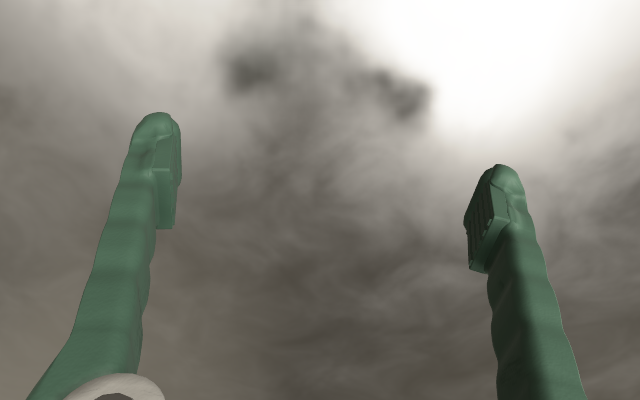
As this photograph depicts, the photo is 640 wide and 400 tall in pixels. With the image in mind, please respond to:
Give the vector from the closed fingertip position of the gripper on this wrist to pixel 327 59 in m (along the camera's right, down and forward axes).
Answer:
(0.000, -0.061, 0.035)

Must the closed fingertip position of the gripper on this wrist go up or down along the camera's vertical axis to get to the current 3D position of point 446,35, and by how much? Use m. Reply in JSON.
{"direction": "up", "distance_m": 0.070}

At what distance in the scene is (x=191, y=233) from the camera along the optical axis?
27.4cm

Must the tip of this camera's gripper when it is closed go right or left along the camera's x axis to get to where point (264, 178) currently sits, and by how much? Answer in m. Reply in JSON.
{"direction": "left", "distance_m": 0.038}

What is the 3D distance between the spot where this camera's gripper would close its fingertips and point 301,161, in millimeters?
69

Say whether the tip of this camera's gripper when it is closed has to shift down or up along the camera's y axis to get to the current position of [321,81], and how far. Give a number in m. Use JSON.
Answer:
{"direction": "up", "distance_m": 0.051}

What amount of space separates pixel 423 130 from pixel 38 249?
0.272m

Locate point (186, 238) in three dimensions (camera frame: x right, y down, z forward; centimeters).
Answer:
(-9.1, 2.6, 27.6)

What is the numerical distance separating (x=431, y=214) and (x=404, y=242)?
0.027 metres

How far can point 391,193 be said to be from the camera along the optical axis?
253mm

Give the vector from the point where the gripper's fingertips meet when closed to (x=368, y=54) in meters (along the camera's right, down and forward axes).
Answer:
(0.021, -0.063, 0.033)

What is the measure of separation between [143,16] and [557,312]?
0.215 metres

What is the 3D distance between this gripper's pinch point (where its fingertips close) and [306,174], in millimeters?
72

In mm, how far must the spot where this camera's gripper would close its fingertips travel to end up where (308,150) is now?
66

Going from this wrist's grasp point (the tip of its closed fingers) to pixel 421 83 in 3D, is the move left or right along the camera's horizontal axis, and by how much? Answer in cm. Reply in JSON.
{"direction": "right", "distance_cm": 5.0}

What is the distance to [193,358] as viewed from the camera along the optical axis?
345mm

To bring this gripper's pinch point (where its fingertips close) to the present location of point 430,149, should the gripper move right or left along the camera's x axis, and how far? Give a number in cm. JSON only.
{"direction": "right", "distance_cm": 6.0}

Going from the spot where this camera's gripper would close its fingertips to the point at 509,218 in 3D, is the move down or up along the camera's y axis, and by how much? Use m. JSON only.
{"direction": "down", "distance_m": 0.019}

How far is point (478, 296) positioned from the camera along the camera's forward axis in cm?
29.9

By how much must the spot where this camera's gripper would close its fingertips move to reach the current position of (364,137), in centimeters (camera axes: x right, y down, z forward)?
(2.1, -2.4, 5.7)
